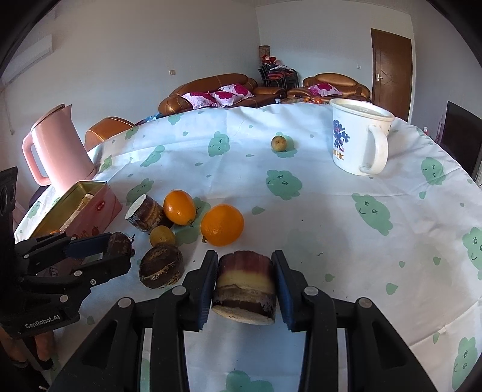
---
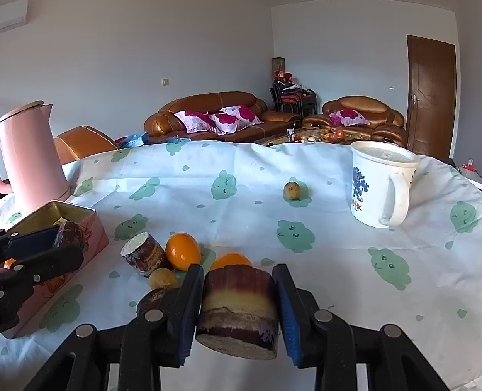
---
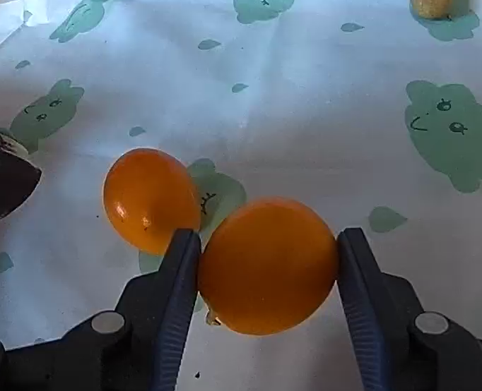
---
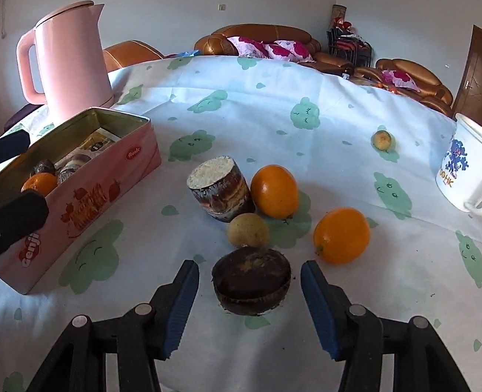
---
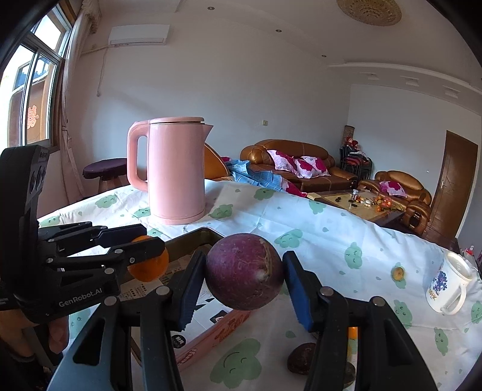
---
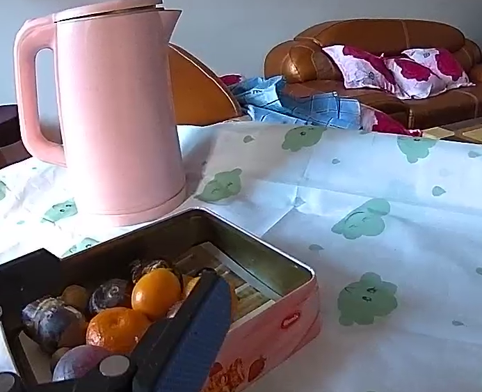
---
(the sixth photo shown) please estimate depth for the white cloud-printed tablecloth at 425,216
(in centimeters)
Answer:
The distance between the lens and the white cloud-printed tablecloth at 425,216 is 39.7 centimetres.
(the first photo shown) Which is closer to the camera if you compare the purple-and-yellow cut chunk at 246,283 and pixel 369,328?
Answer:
Depth-wise, of the purple-and-yellow cut chunk at 246,283 and pixel 369,328, the nearer is pixel 369,328.
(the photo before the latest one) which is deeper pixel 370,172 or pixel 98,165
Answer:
Measured from the camera, the farther of pixel 370,172 and pixel 98,165 is pixel 370,172.
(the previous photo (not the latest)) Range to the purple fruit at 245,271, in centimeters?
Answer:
The purple fruit at 245,271 lies at roughly 9.3 centimetres from the camera.
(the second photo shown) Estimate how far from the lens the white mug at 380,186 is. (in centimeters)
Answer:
The white mug at 380,186 is at a depth of 25.0 centimetres.
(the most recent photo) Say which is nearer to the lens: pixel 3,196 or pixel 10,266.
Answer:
Between pixel 3,196 and pixel 10,266, the one that comes first in depth is pixel 10,266.
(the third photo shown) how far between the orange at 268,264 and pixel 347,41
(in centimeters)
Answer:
Going straight from the orange at 268,264 to pixel 347,41 covers 16.2 centimetres.
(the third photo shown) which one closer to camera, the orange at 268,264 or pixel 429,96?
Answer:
Of the orange at 268,264 and pixel 429,96, the shallower in depth is the orange at 268,264.
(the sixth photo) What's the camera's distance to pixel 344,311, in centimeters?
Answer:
The distance from the camera to pixel 344,311 is 30.0 centimetres.
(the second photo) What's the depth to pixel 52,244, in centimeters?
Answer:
From the lens, pixel 52,244 is about 14.3 centimetres away.
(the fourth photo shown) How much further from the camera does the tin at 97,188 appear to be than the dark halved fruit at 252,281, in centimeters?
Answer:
The depth gap between the dark halved fruit at 252,281 and the farther tin at 97,188 is 5.7 centimetres.
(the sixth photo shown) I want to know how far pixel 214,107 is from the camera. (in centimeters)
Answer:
Pixel 214,107 appears at a camera distance of 136.7 centimetres.
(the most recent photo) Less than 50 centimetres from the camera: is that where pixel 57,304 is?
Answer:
yes
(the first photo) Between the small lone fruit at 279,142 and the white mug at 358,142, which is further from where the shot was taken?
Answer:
Depth comparison of the white mug at 358,142 and the small lone fruit at 279,142: the farther is the small lone fruit.
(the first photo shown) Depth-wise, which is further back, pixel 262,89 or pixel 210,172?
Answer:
Out of pixel 262,89 and pixel 210,172, the one further from the camera is pixel 262,89.
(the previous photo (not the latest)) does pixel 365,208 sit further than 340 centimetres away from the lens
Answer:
no
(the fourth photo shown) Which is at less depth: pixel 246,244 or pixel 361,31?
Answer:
Out of pixel 246,244 and pixel 361,31, closest to the camera is pixel 246,244.
